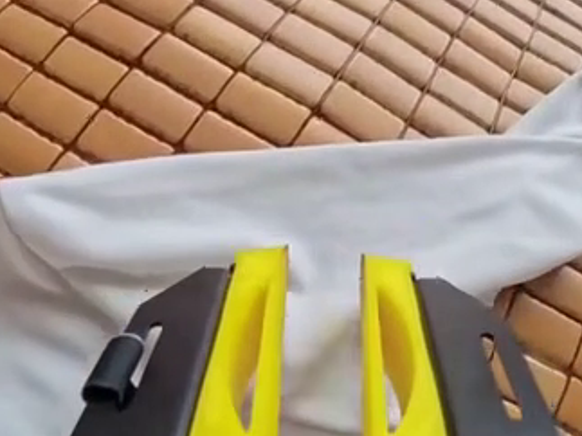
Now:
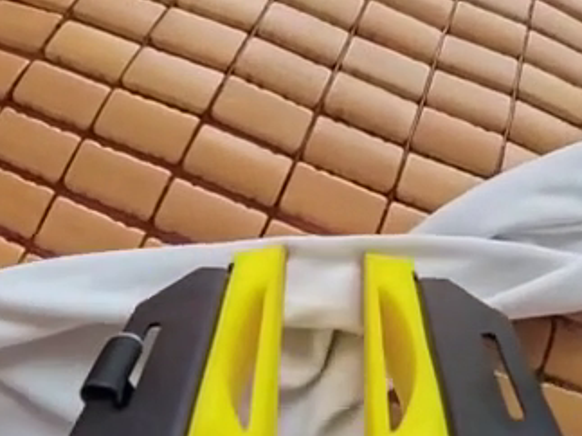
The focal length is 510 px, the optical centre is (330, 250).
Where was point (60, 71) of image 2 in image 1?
[188, 47]
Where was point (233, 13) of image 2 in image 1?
[342, 28]
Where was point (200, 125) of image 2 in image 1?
[311, 117]
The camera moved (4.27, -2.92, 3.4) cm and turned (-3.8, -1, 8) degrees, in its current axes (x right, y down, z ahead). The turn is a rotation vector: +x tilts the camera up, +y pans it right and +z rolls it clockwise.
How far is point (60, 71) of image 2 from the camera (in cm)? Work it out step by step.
In image 1: (188, 47)
Lens distortion: too large to triangulate
Depth by eye: about 22.0 cm
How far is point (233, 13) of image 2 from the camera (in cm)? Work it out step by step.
In image 1: (342, 28)
Lens distortion: too large to triangulate
Depth by eye: about 24.5 cm
